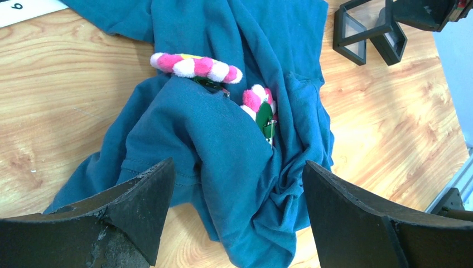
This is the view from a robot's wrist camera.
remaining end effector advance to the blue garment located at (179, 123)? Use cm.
2.1

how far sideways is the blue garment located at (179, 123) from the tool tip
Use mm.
left by 37

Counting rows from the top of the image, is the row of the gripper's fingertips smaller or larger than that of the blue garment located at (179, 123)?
larger

